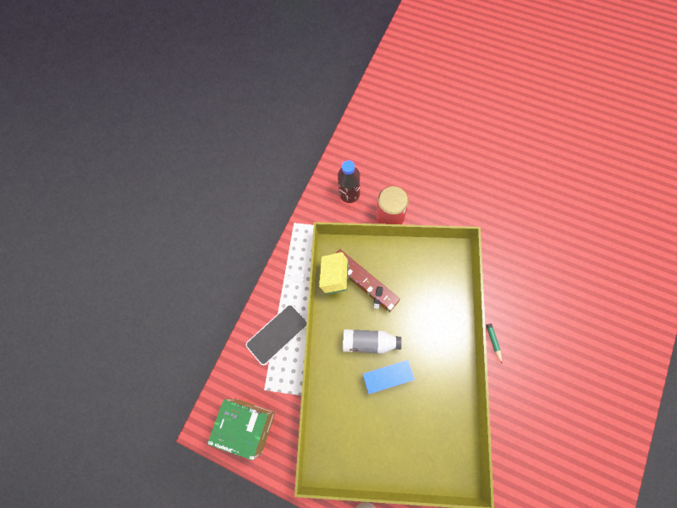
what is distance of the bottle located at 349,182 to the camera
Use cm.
approx. 104 cm
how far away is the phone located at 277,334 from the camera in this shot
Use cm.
approx. 104 cm
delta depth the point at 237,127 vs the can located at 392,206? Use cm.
approx. 108 cm
